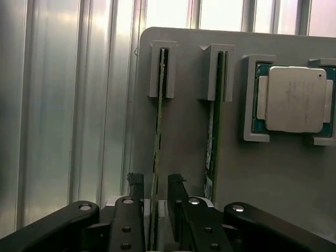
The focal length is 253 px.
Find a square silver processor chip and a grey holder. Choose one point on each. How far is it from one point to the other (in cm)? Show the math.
Square silver processor chip: pixel (296, 99), depth ≈ 16.4 cm
Grey holder: pixel (190, 156), depth ≈ 18.0 cm
Difference in the image plane ≈ 7.9 cm
Depth difference = 18.0 - 16.4 = 1.6 cm
Straight-line distance = √(difference in the image plane² + depth difference²) = √(7.9² + 1.6²) = 8.1 cm
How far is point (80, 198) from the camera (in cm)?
18.9
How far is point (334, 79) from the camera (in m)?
0.17
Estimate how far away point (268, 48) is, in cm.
17.8
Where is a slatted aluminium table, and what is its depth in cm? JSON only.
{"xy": [69, 74], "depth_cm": 18.5}
